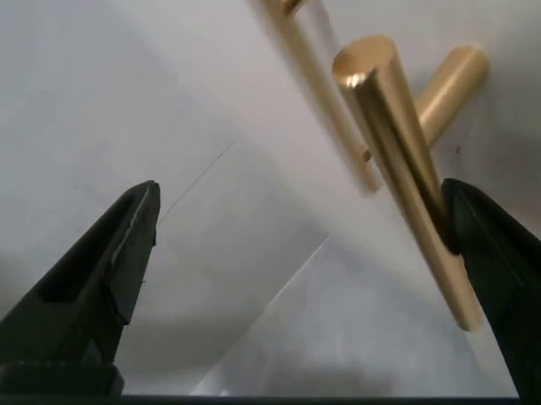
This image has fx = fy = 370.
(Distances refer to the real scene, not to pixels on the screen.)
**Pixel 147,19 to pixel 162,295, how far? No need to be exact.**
roughly 0.47 m

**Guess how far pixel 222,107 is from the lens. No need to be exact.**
I'd estimate 0.56 m.

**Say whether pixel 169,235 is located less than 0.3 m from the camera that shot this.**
nope

